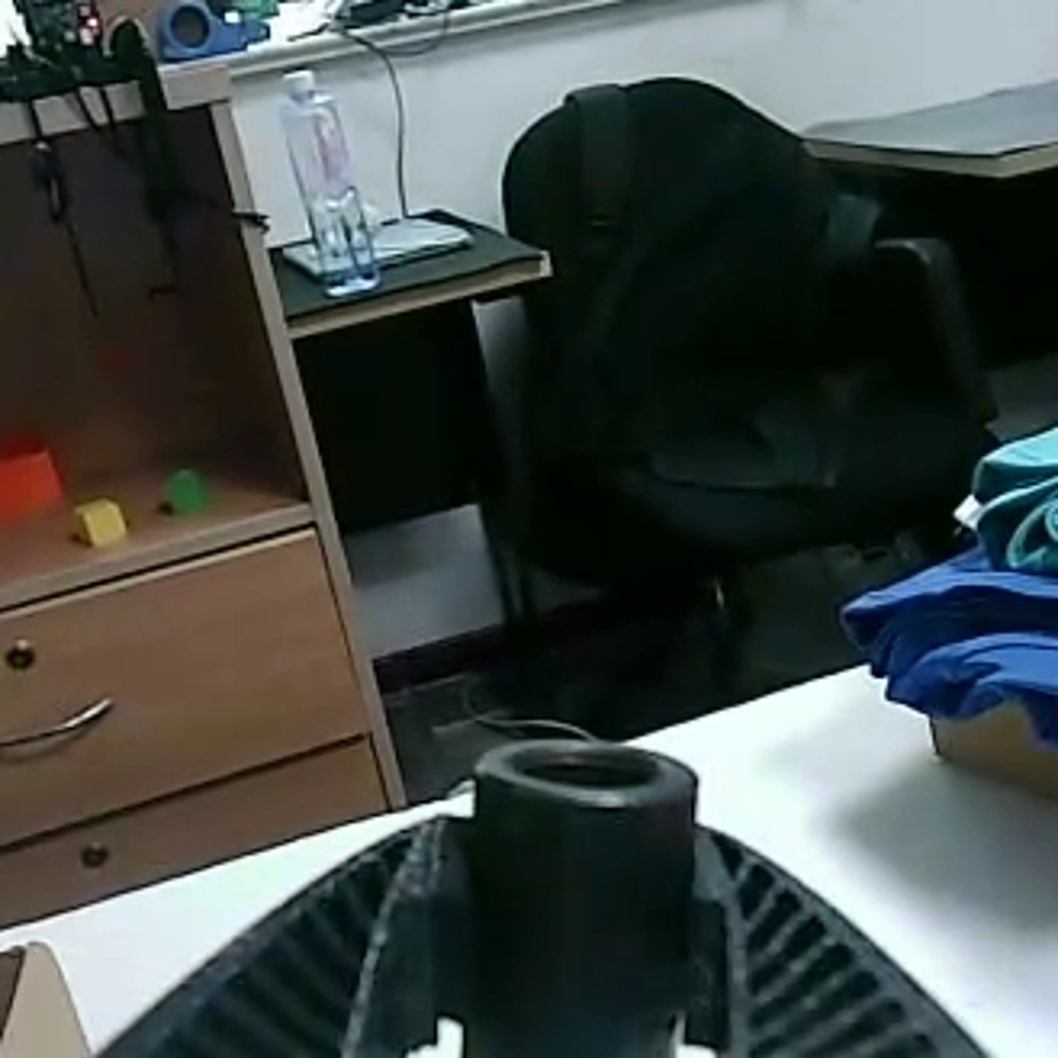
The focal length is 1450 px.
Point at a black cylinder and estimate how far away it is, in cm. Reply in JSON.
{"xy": [580, 840], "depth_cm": 12.0}
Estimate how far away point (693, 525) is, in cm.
132.0
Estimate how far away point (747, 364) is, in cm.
146.9
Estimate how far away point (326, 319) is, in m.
1.243
